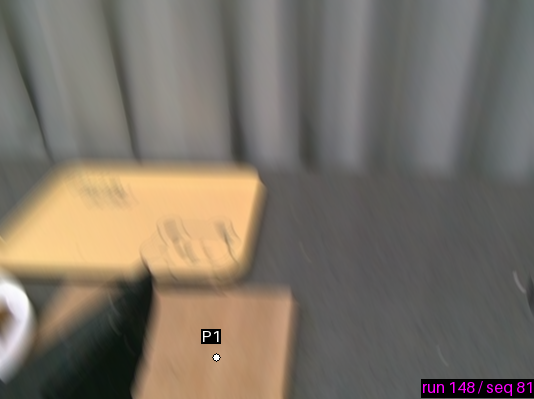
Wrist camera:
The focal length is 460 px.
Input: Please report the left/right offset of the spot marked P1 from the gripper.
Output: Left: 0.078 m.
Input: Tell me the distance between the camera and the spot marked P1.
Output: Approx. 0.398 m.
